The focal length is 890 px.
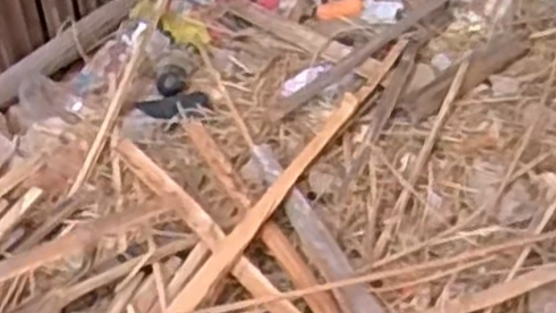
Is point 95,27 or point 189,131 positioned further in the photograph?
point 95,27

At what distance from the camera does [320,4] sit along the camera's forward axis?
1547mm

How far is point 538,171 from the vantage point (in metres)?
1.203

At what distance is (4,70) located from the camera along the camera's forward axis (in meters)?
1.344

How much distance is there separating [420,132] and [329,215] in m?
0.216

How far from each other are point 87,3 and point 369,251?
69.7 centimetres

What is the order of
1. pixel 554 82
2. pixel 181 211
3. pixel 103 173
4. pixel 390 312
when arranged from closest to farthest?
1. pixel 390 312
2. pixel 181 211
3. pixel 103 173
4. pixel 554 82

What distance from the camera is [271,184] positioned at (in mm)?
1181

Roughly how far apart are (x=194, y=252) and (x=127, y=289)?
8.9 centimetres

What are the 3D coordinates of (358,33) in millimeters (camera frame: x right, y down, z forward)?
(133, -203, 1462)

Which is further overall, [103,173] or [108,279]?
[103,173]

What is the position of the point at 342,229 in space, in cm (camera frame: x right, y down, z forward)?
(8.2, 9.2, 112.9)

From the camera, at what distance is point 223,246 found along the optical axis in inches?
42.33

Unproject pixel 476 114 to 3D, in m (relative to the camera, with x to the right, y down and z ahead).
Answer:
(0.292, -0.062, 1.296)

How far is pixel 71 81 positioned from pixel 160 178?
342 millimetres

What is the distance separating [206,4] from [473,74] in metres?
0.483

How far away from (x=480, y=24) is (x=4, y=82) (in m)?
0.772

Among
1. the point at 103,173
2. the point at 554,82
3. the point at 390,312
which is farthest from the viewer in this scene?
the point at 554,82

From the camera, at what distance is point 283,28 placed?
1.495 m

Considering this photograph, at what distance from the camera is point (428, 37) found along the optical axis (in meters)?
1.460

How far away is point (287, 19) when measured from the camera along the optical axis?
152.0 centimetres

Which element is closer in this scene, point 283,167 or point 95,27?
point 283,167

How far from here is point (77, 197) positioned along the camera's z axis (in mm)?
1158
